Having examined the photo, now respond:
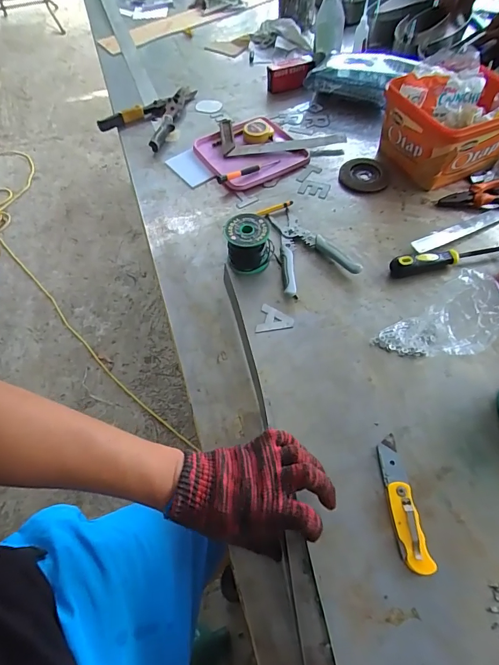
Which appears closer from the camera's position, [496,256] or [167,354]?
[496,256]

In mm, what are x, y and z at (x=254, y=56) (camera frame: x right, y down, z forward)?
(14, -758, 1071)

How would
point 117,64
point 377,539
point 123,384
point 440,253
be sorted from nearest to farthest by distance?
point 377,539 → point 440,253 → point 117,64 → point 123,384

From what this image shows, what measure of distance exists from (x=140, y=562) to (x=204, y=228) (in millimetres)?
520

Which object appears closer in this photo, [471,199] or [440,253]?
[440,253]

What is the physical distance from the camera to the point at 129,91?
3.712ft

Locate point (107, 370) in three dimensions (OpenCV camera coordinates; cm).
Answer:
(-51.1, 13.6, 140.4)

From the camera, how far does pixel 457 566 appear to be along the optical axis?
0.410m

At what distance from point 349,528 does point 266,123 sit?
2.580ft

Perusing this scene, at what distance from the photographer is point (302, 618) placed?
392mm

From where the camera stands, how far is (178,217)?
0.726 m

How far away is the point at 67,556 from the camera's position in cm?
40.2

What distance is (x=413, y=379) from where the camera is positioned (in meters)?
0.528

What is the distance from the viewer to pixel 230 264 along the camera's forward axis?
630 millimetres

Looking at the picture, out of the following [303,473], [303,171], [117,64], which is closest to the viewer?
[303,473]

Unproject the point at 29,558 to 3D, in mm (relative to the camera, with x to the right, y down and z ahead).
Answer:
(-220, 226, 391)

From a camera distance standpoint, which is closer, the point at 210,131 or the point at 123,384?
the point at 210,131

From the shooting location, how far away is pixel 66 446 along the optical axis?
33.4 cm

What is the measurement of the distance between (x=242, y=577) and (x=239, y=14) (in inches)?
60.45

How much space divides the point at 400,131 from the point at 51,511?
0.819 m

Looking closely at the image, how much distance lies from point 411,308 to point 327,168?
1.189 ft

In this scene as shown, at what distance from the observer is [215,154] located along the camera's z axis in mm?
811

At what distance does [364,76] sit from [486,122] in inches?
15.90
